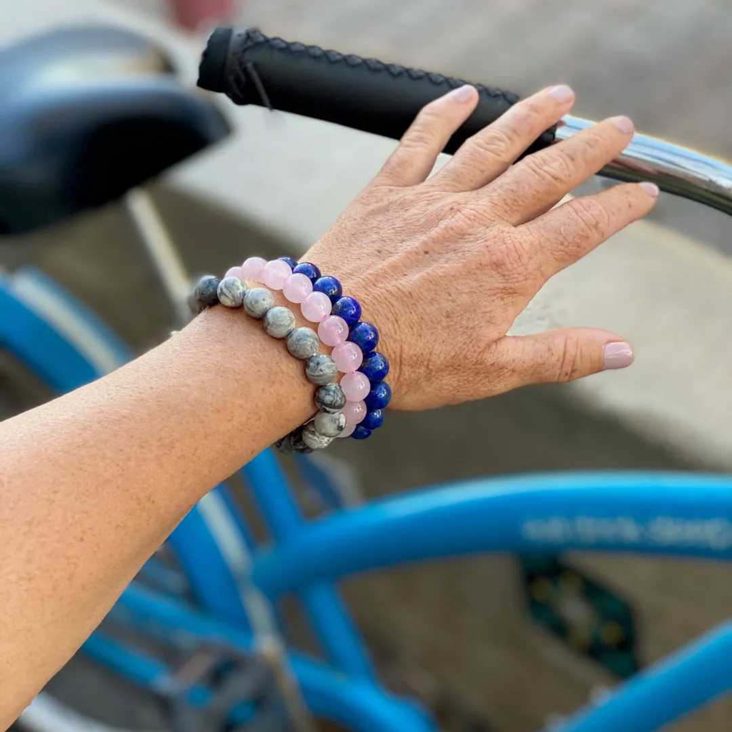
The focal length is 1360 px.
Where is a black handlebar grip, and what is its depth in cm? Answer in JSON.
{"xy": [336, 86], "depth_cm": 44.3}
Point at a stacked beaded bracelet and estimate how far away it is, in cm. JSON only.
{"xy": [303, 343], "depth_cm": 41.1}
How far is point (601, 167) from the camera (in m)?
0.451
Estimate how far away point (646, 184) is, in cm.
45.1
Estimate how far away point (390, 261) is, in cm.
44.9
